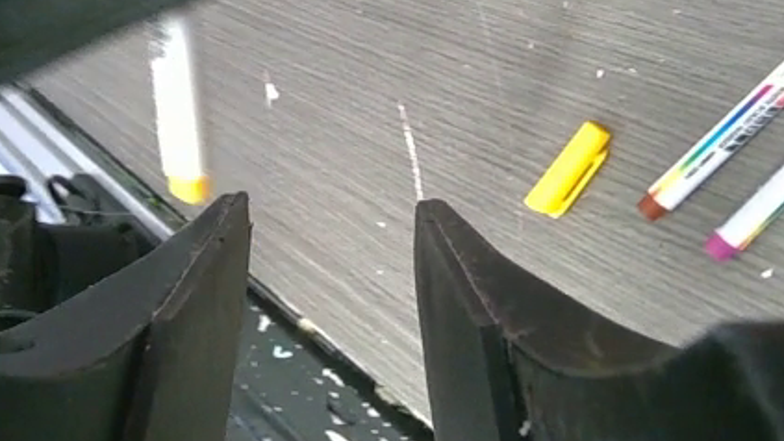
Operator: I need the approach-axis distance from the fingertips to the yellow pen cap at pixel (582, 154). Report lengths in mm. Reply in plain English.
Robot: In the pointing direction, the distance still to close between the jaws and the yellow pen cap at pixel (582, 154) is 92 mm.
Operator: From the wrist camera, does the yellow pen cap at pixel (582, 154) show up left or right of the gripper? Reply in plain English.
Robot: Compared with the jaws, the yellow pen cap at pixel (582, 154) is off to the right.
